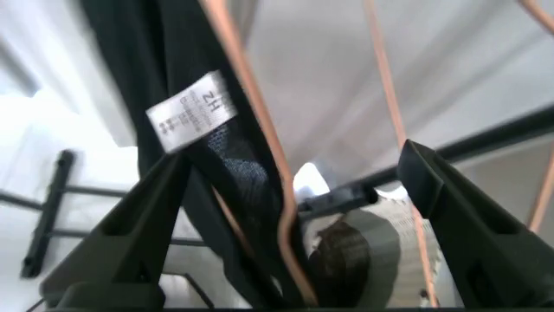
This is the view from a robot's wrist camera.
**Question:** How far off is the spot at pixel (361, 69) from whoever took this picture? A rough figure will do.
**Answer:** 59 centimetres.

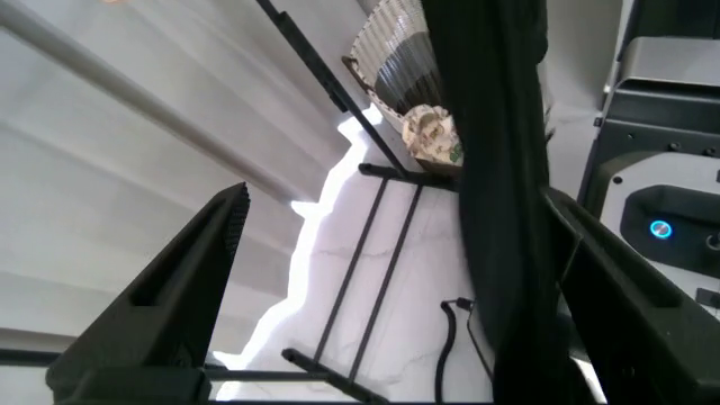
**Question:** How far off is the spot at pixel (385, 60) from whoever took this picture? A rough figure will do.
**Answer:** 114 centimetres.

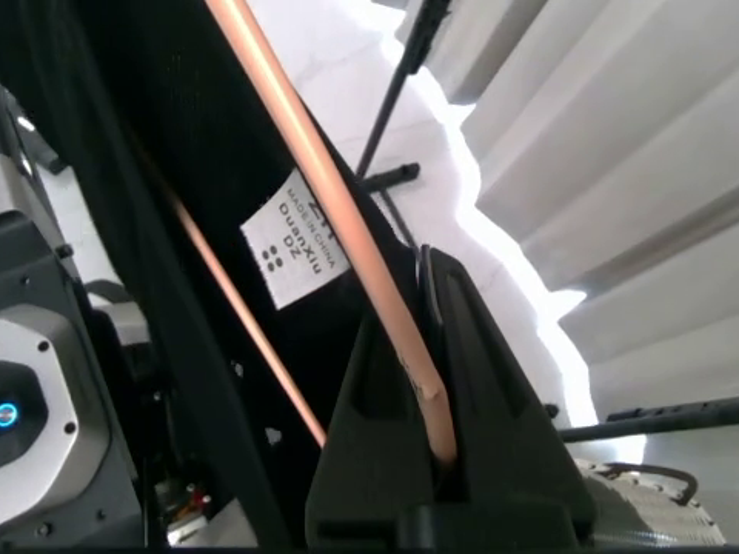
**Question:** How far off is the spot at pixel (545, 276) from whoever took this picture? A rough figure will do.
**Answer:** 118 centimetres.

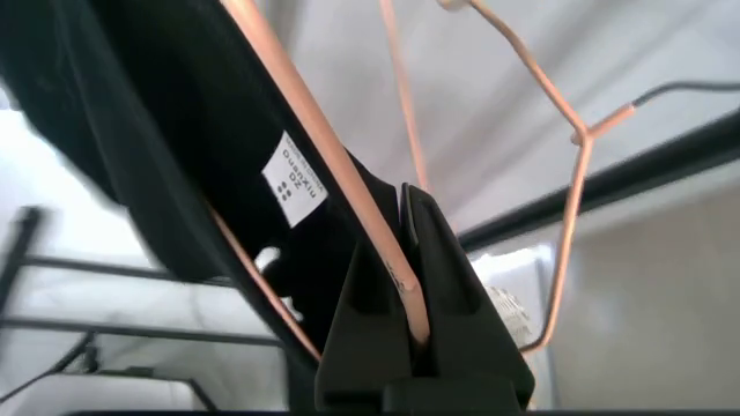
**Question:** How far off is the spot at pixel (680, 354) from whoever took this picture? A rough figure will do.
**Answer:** 96 centimetres.

